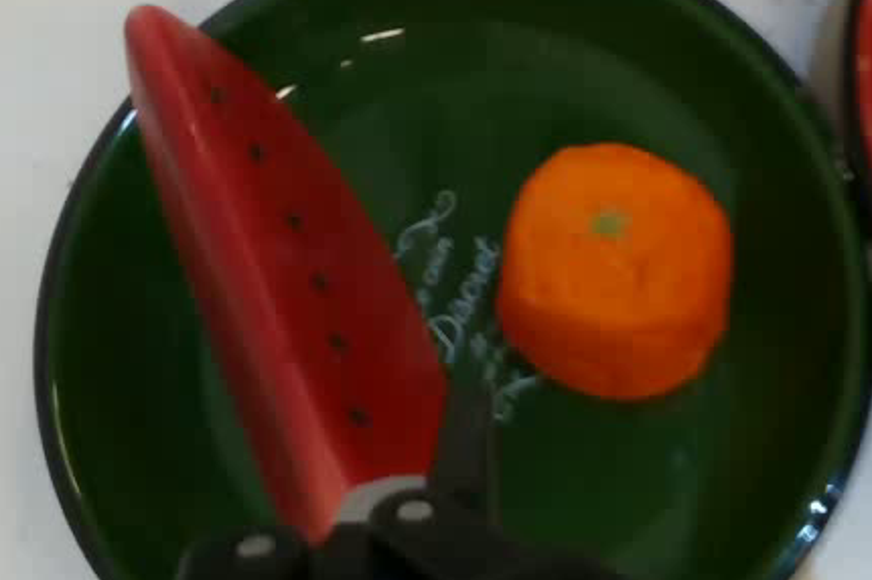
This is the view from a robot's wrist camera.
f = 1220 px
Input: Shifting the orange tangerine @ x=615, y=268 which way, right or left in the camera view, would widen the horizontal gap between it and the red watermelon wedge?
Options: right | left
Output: right
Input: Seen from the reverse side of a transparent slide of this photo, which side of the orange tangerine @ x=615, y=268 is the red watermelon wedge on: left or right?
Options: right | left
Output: right
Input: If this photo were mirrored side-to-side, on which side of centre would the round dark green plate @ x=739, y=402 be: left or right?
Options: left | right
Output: left
